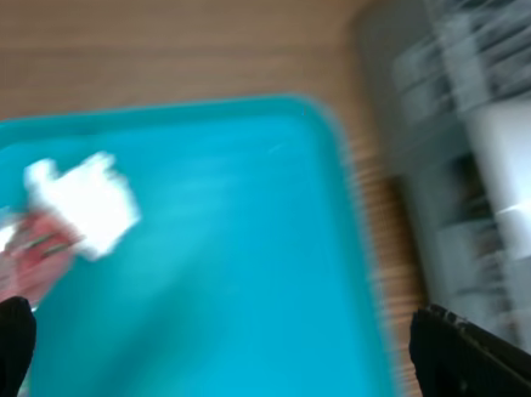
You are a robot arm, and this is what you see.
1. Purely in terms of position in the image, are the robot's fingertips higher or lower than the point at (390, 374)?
Higher
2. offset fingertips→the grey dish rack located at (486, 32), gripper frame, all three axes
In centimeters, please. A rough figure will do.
Right 25cm / up 3cm / forward 33cm
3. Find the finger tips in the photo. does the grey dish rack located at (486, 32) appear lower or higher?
Higher
